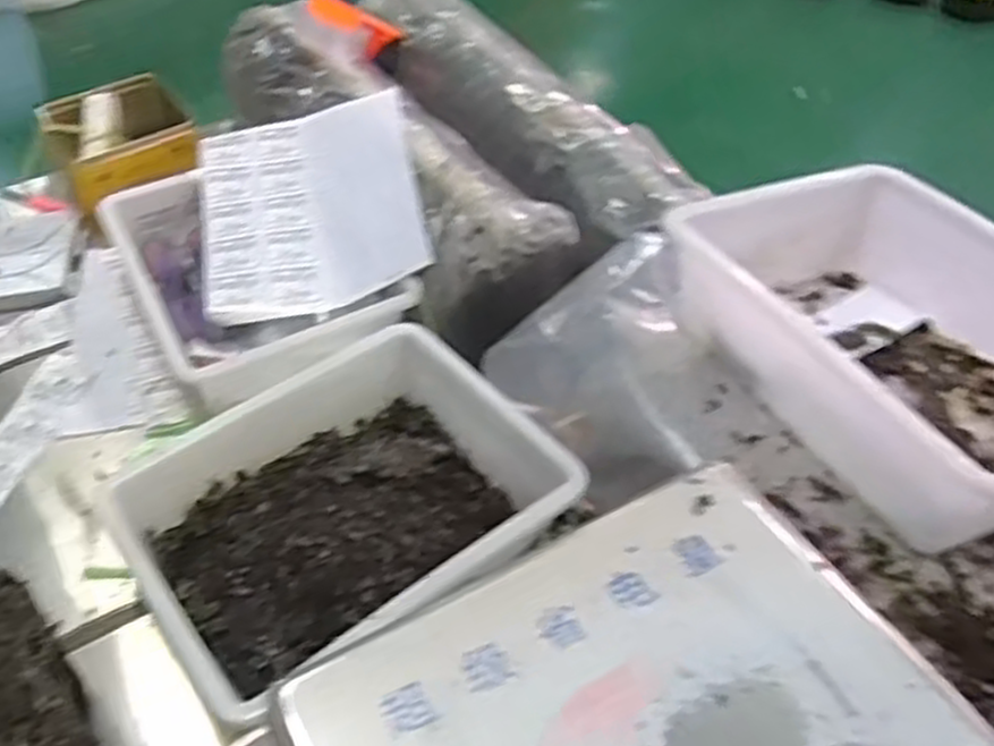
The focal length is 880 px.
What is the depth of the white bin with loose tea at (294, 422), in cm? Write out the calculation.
Edge pixels: (158, 631), (513, 403)
Physical span ≈ 39.0 cm
Span in the image = √((513 − 158)² + (631 − 403)²) = 422 px
Depth = focal length × physical span ÷ span in the image = 880 × 39.0 ÷ 422 = 81.3 cm
